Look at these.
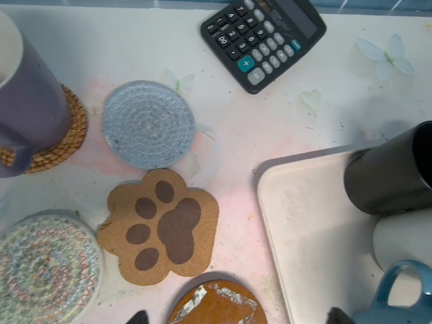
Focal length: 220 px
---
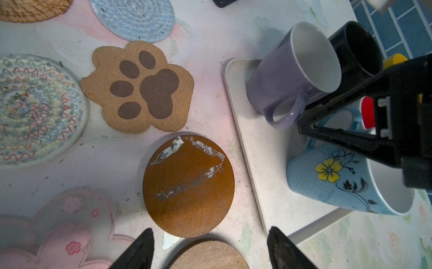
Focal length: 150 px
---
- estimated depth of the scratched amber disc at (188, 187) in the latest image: 17.6 cm
